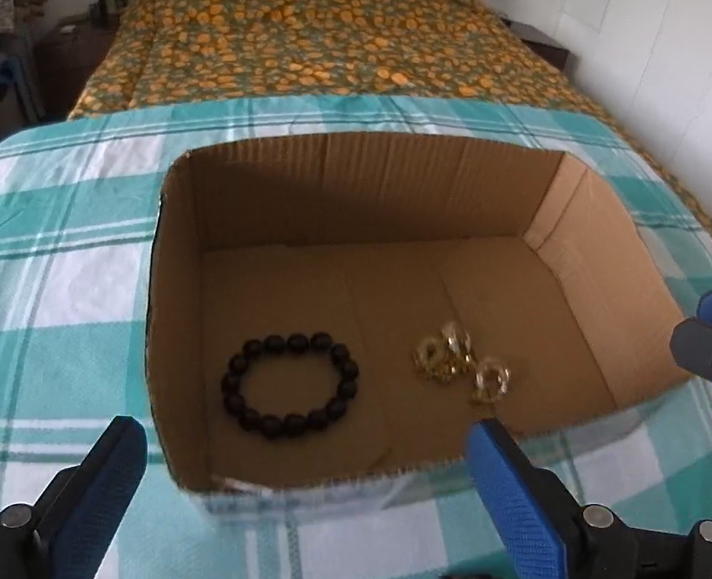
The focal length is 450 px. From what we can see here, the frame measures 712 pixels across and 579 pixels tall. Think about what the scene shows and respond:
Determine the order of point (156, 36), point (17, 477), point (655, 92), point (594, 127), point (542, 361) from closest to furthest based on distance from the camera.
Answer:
point (17, 477) < point (542, 361) < point (594, 127) < point (156, 36) < point (655, 92)

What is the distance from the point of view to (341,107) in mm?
494

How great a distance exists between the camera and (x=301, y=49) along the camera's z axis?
134.9 centimetres

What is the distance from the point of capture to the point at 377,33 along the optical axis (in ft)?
5.066

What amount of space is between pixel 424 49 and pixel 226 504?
5.503 ft

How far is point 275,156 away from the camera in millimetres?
265

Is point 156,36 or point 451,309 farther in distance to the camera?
point 156,36

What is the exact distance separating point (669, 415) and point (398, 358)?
0.227 m

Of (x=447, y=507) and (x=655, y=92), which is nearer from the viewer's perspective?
(x=447, y=507)

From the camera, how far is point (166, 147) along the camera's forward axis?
407mm

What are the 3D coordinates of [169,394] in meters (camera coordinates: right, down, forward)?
(-0.079, 0.045, 0.176)

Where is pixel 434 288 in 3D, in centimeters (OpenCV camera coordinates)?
(5.7, -0.1, 32.0)

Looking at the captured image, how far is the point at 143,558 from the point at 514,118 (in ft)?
2.018

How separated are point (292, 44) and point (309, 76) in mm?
288

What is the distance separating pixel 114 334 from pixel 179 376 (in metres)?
0.096

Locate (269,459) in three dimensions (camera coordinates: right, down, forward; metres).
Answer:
(-0.044, 0.089, 0.221)

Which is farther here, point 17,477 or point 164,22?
point 164,22

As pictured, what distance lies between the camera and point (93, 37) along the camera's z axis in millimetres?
1538

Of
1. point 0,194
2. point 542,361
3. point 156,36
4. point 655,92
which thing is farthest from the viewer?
point 655,92

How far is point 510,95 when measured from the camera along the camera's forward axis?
131.0 centimetres

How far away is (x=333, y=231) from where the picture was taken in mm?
326

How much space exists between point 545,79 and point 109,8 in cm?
198.3

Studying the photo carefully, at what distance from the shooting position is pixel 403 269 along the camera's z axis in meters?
0.330
